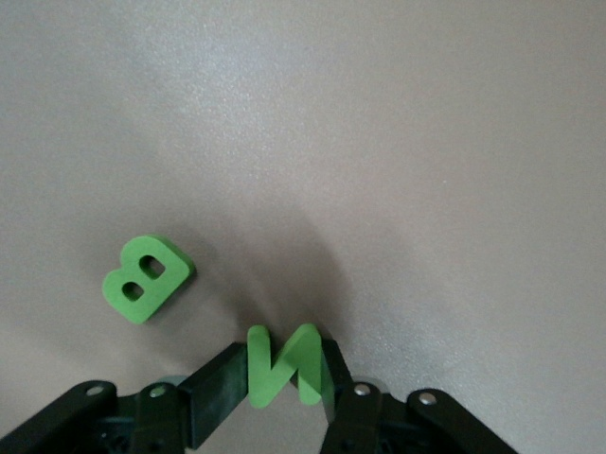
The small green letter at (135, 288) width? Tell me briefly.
Roughly 32 millimeters.
